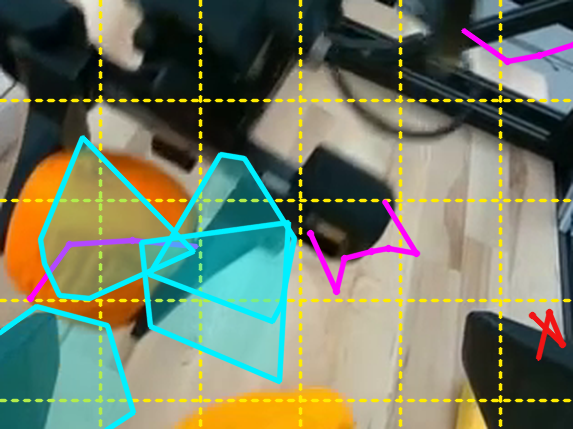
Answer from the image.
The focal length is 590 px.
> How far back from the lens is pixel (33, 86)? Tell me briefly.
The distance from the camera to pixel (33, 86) is 22.2 cm.
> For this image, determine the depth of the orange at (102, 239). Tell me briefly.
Seen from the camera, the orange at (102, 239) lies at a depth of 19.7 cm.
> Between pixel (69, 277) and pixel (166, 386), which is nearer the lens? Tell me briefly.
Pixel (166, 386) and pixel (69, 277) differ in depth, and the closer of them is pixel (69, 277).
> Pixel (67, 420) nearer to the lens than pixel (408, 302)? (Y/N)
Y.
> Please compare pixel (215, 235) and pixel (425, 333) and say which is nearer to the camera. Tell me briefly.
From the camera's viewpoint, the closer of pixel (215, 235) and pixel (425, 333) is pixel (215, 235).
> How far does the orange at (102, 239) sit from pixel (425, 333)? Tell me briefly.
Measured point to point, pixel (425, 333) and the orange at (102, 239) are 33.6 cm apart.
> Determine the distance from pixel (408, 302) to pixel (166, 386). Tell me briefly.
Pixel (408, 302) and pixel (166, 386) are 21.4 cm apart.
